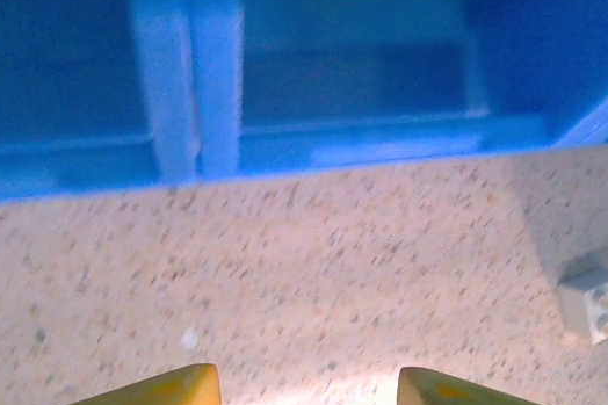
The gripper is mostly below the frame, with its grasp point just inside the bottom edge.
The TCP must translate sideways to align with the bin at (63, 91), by 10.1 cm left.
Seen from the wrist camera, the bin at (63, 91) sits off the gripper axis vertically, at 3.8 cm up.
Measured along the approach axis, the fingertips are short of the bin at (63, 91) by 11.9 cm.
